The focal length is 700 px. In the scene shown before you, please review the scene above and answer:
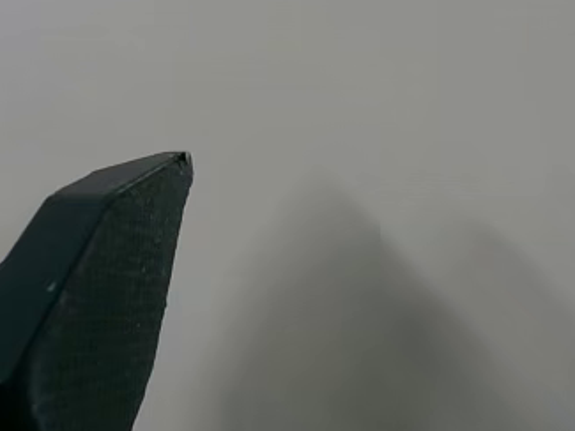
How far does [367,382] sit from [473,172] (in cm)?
5.5

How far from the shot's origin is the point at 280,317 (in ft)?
0.41

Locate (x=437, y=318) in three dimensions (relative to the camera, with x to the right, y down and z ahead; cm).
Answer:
(2.6, 1.8, 12.1)

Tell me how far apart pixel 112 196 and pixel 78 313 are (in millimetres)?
15

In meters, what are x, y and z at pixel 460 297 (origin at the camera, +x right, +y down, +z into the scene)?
(0.031, 0.015, 0.124)

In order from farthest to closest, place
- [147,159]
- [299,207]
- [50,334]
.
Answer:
[299,207] > [147,159] > [50,334]

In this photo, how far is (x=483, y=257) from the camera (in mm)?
130

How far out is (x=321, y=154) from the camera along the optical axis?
15.4 centimetres

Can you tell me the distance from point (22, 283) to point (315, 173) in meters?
0.09

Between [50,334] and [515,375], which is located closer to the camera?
[50,334]

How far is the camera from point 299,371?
0.12m

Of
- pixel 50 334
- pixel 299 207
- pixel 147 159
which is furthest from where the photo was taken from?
pixel 299 207

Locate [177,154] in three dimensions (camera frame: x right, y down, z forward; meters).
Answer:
(-0.016, -0.009, 0.105)

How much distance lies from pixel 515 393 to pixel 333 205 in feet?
0.17

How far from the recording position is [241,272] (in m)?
0.13

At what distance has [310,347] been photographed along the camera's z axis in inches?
4.68

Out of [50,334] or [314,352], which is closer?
[50,334]

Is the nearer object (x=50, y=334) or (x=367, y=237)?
(x=50, y=334)

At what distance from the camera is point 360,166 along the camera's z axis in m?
0.15

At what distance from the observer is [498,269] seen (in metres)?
0.13

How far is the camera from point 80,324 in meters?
0.07

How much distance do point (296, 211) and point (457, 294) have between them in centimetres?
3.7
